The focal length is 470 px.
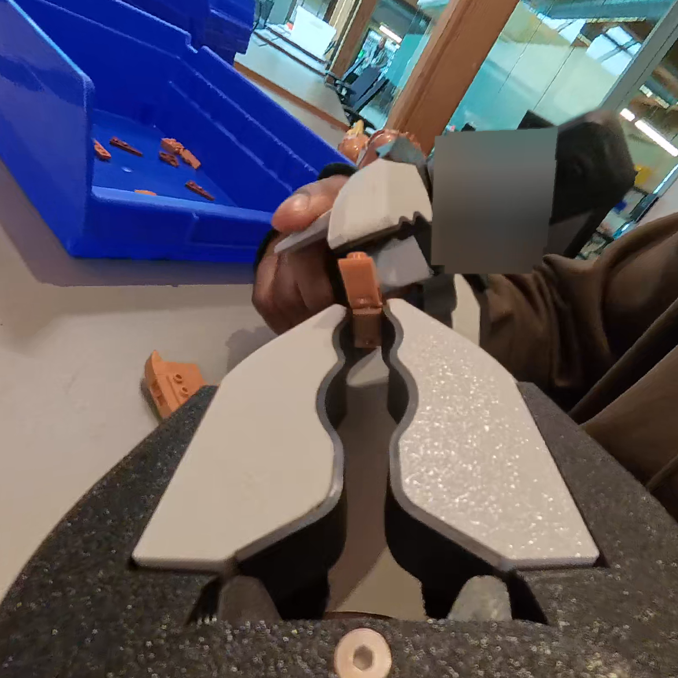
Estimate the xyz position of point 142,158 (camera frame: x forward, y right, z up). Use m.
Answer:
(0.448, -0.181, 0.166)

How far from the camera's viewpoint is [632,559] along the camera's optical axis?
6.0 centimetres

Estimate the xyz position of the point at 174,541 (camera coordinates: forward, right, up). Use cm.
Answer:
(6.7, -2.3, -2.9)

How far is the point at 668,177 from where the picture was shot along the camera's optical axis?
2188mm

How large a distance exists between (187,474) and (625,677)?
0.064 metres

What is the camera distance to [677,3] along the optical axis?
2.505m

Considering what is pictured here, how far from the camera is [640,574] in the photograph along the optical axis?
0.058m

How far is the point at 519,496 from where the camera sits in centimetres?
7.0

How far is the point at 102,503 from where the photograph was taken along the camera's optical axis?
0.241 ft

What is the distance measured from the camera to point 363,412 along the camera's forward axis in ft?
0.992

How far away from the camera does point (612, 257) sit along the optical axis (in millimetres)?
394

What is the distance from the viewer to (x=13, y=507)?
0.545ft

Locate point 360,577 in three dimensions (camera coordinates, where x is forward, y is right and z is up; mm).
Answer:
(205, 10, -106)

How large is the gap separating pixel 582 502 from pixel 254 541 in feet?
0.161
